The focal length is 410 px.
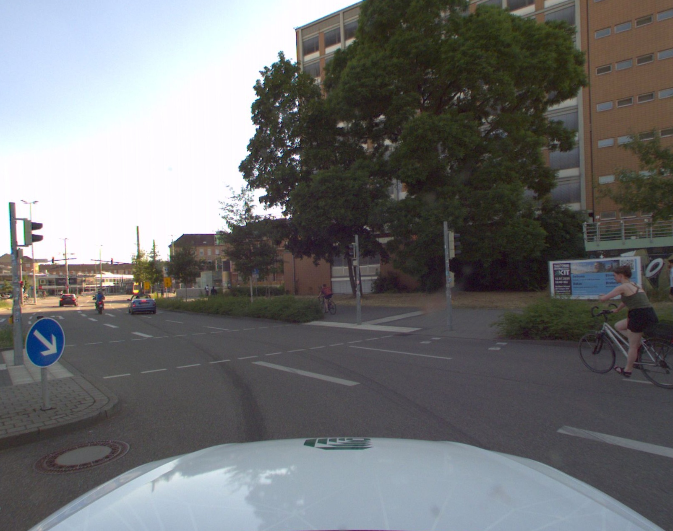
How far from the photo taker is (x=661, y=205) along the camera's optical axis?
899cm

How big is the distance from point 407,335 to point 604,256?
11.5 m

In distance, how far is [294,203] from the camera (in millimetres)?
22618

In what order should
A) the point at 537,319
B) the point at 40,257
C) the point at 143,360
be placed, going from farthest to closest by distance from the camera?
the point at 40,257
the point at 537,319
the point at 143,360

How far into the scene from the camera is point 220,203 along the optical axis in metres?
22.2

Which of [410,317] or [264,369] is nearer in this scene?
[264,369]

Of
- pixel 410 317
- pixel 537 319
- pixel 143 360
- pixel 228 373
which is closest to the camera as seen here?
pixel 228 373

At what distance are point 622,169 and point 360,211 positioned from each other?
513 inches

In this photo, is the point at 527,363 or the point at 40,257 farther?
the point at 40,257

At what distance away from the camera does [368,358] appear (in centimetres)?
874

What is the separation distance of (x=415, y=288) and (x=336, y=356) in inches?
1135

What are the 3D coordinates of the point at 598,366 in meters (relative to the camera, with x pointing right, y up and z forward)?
(4.45, -1.70, 6.91)

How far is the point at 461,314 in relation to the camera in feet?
54.8

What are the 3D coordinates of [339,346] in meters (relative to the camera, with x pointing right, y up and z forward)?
(0.06, -2.11, 10.52)

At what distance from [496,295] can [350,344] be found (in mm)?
15484

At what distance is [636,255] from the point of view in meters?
16.7

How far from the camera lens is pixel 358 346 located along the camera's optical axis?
10.5m

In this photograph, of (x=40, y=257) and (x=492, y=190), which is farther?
(x=40, y=257)

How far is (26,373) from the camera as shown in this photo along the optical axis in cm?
784

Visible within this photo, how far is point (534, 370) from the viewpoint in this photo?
7.12m

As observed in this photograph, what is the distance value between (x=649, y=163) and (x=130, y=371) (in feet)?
39.4

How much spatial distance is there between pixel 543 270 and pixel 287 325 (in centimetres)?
1776

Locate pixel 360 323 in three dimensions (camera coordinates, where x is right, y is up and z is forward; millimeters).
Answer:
(949, -2295, 16054)
